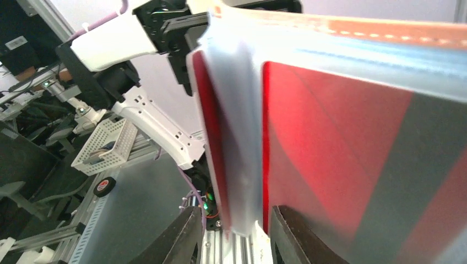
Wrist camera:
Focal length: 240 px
Quick check: is the hand left or right of the red card seen at (x=330, y=159) in the frame?
A: right
B: left
B
Compared to the red card seen at (x=330, y=159), is the pale sleeve seen at (x=233, y=159) more to the left or to the right in this photo?
A: right
B: left
B
